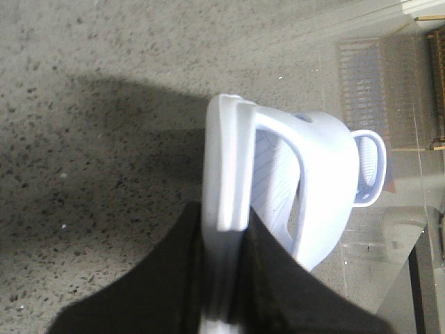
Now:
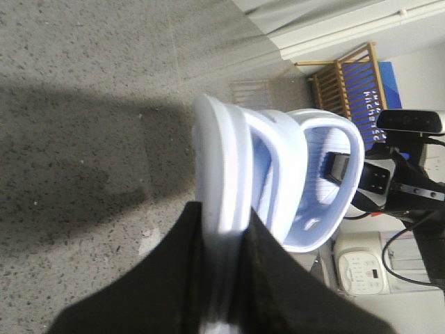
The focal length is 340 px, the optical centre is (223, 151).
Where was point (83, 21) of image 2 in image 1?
out of view
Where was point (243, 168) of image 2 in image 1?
moved
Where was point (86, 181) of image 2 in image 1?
hidden
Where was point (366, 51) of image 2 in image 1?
out of view
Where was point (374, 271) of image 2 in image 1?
out of view
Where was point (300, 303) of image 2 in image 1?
on the gripper
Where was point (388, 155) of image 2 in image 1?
out of view
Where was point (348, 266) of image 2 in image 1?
out of view
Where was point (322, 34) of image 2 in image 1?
out of view
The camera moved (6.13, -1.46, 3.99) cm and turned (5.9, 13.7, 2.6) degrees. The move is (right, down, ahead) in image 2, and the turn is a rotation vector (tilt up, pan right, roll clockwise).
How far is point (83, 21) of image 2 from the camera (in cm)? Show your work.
Match in image 1: out of view, so can't triangulate
Estimated depth: about 30.1 cm
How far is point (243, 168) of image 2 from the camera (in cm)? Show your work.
Match in image 1: it moved, so can't triangulate
Estimated depth: about 10.4 cm
